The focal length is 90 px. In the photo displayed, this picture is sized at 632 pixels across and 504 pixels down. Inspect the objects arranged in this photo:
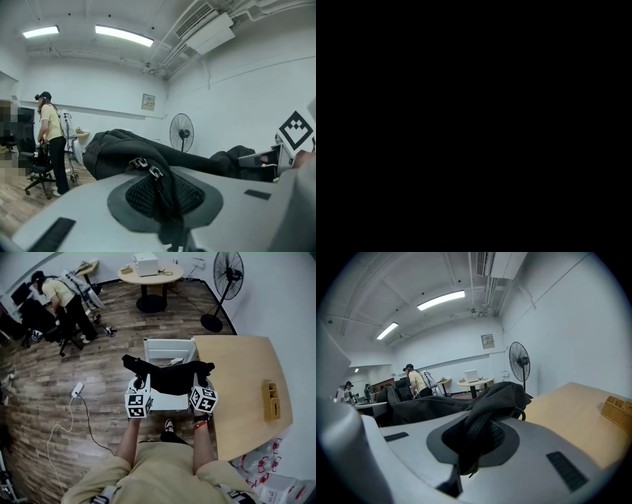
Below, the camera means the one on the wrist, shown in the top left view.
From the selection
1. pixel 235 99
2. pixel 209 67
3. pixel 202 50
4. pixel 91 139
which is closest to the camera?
pixel 235 99

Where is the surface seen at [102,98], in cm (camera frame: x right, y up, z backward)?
(-176.9, 86.5, -250.6)

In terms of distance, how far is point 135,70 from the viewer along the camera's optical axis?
281.7cm

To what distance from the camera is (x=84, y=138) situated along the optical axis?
2.412 meters

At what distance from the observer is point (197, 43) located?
1.288 metres

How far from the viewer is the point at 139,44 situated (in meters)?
1.864

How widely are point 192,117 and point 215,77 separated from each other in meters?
1.065

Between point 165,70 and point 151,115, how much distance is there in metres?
1.720

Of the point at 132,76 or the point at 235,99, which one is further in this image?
the point at 132,76

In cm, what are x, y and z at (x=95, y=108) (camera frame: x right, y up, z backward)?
(-197.8, 52.2, -246.8)

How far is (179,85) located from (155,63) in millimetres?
1148

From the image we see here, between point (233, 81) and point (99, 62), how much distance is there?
12.452 feet

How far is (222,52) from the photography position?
4.134ft

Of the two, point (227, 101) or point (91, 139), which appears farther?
point (91, 139)

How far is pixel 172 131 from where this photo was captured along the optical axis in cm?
187.7

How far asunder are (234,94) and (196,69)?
127.4cm

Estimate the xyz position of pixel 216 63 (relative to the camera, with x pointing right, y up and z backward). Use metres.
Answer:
(1.273, 1.353, -1.442)

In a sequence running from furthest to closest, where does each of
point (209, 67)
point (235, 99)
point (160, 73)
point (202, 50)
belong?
point (160, 73) → point (209, 67) → point (202, 50) → point (235, 99)

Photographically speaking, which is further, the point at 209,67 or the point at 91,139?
the point at 91,139

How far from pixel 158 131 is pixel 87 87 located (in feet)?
9.402

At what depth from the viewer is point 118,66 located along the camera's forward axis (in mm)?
2576

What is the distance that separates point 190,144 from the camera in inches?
66.09

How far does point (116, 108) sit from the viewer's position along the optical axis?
8.867 ft
